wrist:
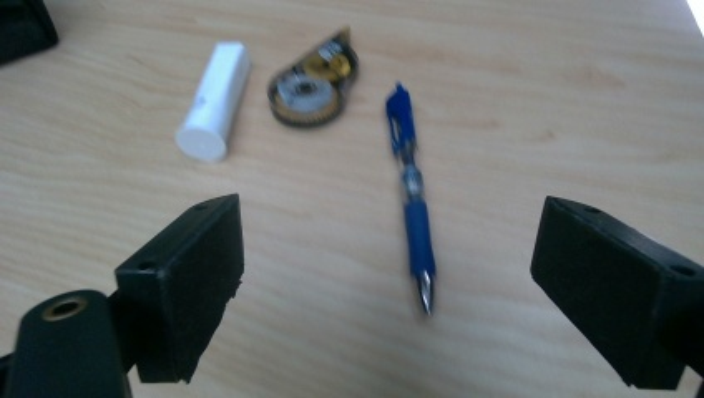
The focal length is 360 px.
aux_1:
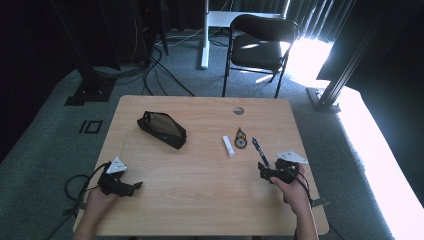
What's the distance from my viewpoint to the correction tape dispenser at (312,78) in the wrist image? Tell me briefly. About 22.8 cm.
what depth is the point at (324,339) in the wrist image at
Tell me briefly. Estimated at 15.2 cm.
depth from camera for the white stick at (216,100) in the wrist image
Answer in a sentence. I'd say 20.7 cm.
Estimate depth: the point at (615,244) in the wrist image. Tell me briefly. 7.0 cm, roughly.
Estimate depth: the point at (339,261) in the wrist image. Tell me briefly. Around 17.2 cm.
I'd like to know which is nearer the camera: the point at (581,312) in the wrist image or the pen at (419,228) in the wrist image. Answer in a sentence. The point at (581,312) in the wrist image is closest.
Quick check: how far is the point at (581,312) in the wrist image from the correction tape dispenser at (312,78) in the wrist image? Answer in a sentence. I get 19.6 cm.
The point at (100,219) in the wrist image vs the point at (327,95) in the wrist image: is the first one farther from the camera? Nope.
